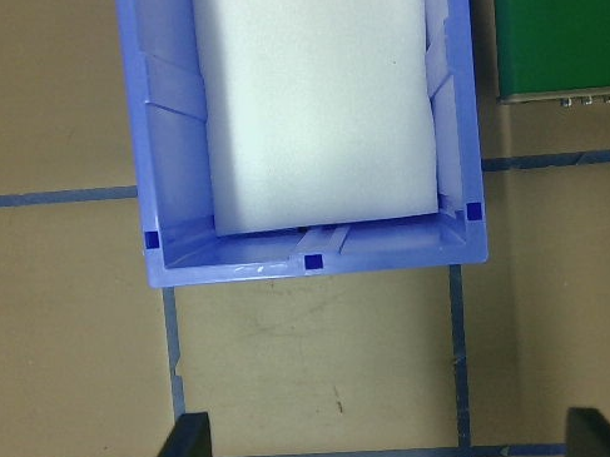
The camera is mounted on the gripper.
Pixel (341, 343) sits 481 millimetres from the camera.
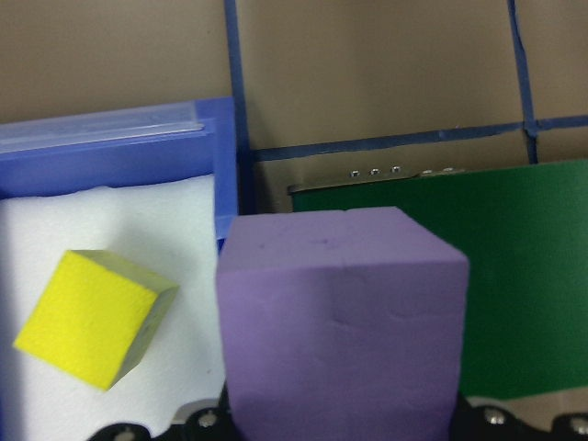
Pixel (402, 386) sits 103 millimetres from the camera.
